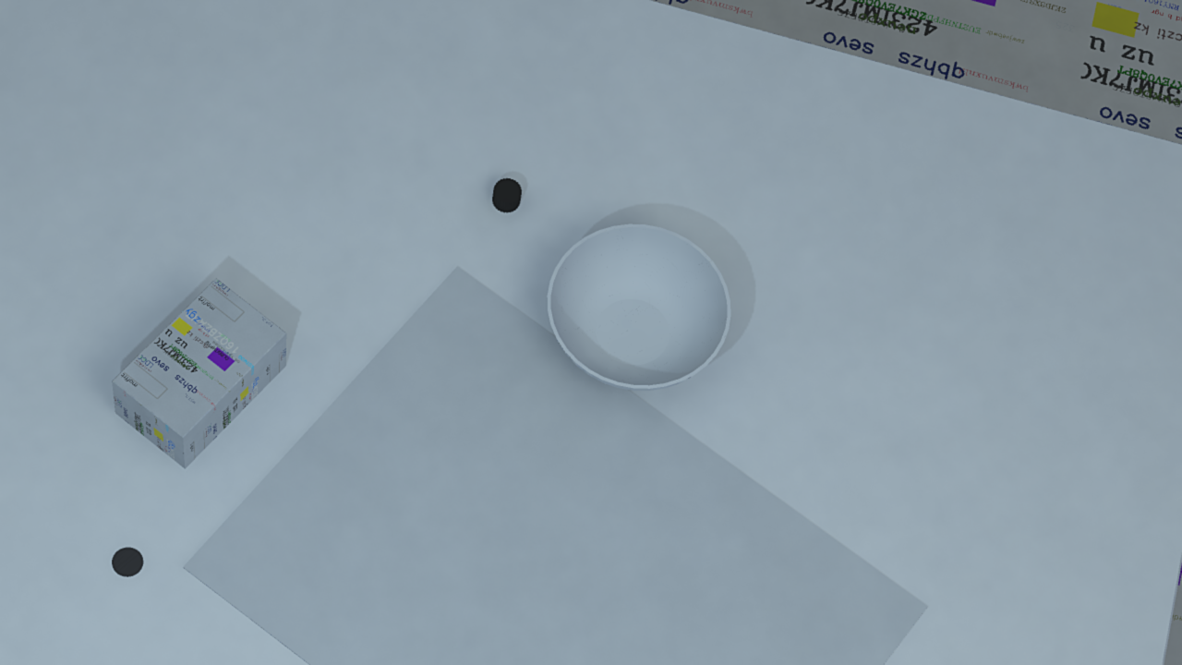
Are the camera and pixel 971,439 separated by more than 100 cm? Write 1 for yes and 0 for no. Answer: 1
In the actual world, the bowl @ 638,307 is how far from the coin @ 127,562? In centimetres, please. Just the number. Answer: 49
How far away from the viewer does the box @ 199,373 sit? In centimetres, please. Just the number. Answer: 241
Range to the cap @ 507,195? In centimetres, please. Just the number. Answer: 257
